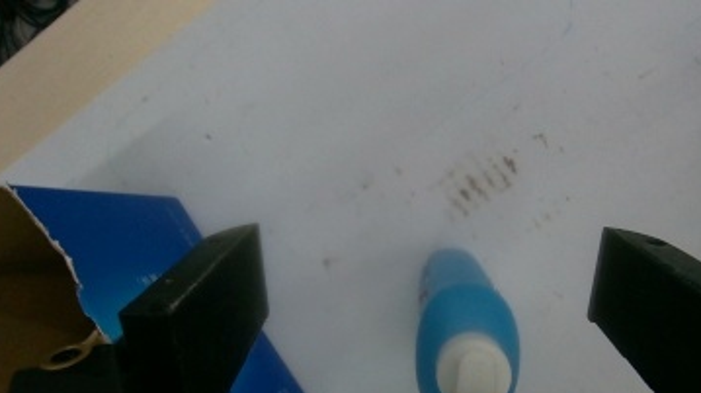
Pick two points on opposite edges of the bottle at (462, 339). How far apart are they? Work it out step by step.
Real span: about 4.8 cm
Edge pixels: (416, 339), (516, 339)
Span in the image = 516 - 416 = 100 px
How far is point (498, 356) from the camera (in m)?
0.180
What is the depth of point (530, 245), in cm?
36.6
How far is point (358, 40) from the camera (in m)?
0.365
